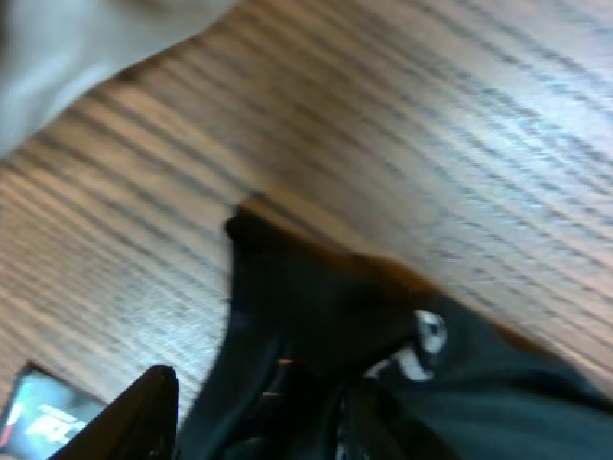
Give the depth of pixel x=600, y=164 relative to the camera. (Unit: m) About 0.102 meters.
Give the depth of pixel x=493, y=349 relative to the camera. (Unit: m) About 0.113 meters.
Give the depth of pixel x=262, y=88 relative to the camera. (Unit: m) About 0.102 meters.
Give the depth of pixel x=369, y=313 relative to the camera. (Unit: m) About 0.112 meters.
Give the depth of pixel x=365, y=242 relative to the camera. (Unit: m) About 0.110 meters.
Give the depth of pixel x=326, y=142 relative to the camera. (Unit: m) About 0.104 meters.
